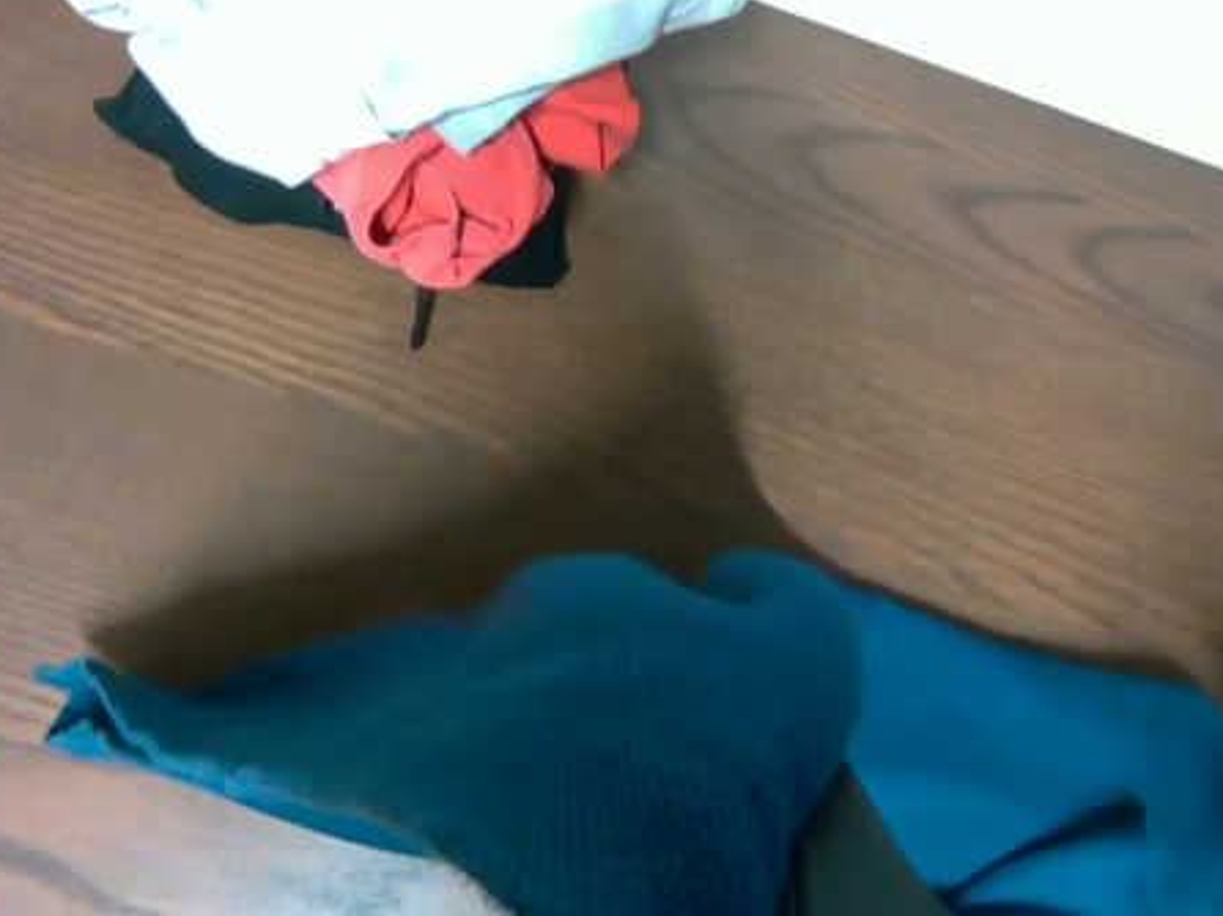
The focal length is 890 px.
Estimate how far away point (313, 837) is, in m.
0.416
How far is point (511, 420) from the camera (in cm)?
48.8
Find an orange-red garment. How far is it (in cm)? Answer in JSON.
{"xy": [442, 207], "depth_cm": 41.0}
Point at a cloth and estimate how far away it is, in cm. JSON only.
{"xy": [327, 39], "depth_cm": 36.4}
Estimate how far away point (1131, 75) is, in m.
0.578
